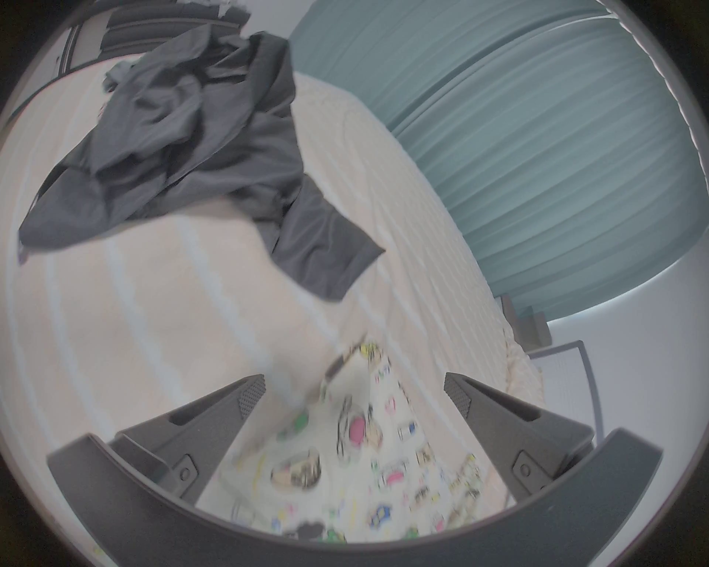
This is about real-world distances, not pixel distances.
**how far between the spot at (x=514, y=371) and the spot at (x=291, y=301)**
93.9 centimetres

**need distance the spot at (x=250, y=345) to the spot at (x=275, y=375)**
3.7 centimetres

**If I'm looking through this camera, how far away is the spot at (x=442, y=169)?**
104.7 centimetres

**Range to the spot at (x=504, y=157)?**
80.5 centimetres

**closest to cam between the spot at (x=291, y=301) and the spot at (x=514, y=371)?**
the spot at (x=291, y=301)

